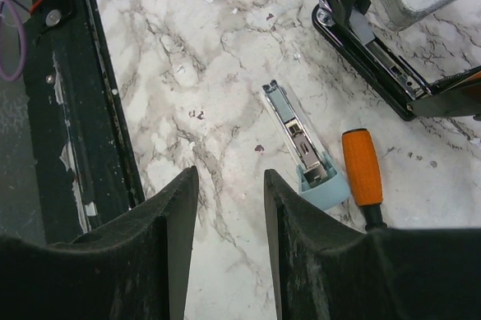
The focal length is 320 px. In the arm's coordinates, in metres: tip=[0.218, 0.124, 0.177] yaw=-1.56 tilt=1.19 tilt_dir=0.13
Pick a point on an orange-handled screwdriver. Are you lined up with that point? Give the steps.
Orange-handled screwdriver: pixel (357, 141)
Going straight down, the gripper lands at: (292, 206)
Gap right in the image ~ 0.063 m
Gap up in the image ~ 0.048 m
Image right, in the arm's axes = (cos(yaw), sin(yaw)) = (cos(-1.56), sin(-1.56)) = (0.011, -1.000)
Image up, in the arm's axes = (-sin(yaw), cos(yaw)) = (1.000, 0.011)
Move = gap right * image right + gap up * image up = 0.063 * (0.011, -1.000) + 0.048 * (1.000, 0.011) = (0.049, -0.062) m
Goal = tip + move = (0.218, 0.124) + (0.049, -0.062) = (0.267, 0.062) m
Distance to move = sqrt(0.049**2 + (-0.062)**2) = 0.079 m
Lined up (within 0.02 m)? 0.079 >= 0.02, so no
